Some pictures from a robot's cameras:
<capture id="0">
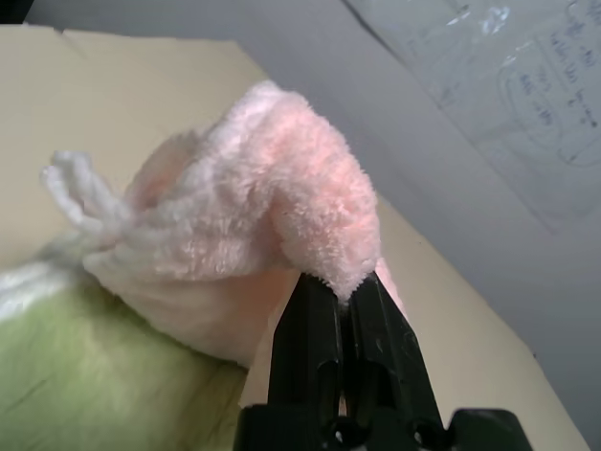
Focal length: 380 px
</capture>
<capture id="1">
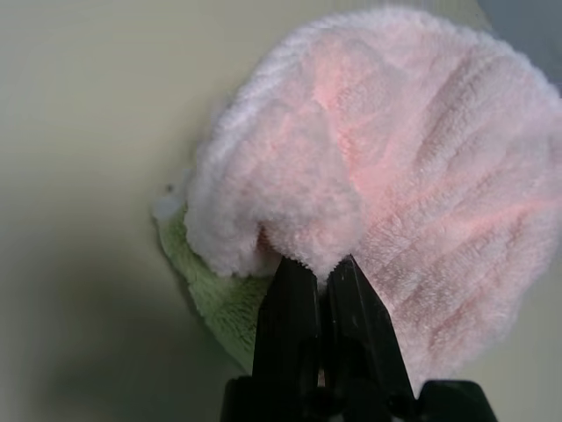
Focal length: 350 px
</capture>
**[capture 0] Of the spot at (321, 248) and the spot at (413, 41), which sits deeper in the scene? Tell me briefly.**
The spot at (413, 41), it's more distant.

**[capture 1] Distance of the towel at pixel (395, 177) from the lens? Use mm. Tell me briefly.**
138 mm from the camera.

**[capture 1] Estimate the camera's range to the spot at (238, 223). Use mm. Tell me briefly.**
Approximately 101 mm.

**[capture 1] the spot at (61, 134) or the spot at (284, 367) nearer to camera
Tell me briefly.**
The spot at (284, 367) is nearer the lens.

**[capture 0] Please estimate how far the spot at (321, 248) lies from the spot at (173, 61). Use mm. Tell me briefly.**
The distance is about 485 mm.

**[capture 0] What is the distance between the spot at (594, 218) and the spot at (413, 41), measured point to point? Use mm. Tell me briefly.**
~697 mm

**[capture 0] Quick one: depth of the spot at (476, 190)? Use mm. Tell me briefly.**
Looks like 1055 mm.

